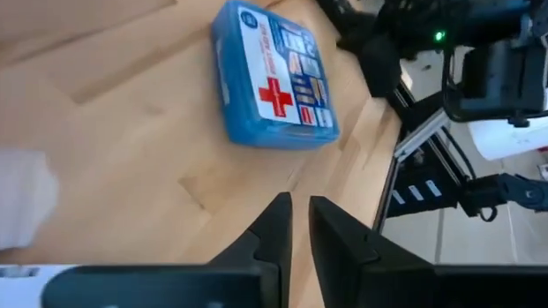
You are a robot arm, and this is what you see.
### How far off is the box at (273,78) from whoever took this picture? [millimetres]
Around 294 millimetres

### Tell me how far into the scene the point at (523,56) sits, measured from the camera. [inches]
Around 10.2 inches

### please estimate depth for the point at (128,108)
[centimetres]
Around 23.0 centimetres

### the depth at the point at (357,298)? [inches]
Around 2.3 inches

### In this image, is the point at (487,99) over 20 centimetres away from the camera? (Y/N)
Y

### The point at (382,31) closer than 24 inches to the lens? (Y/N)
Y

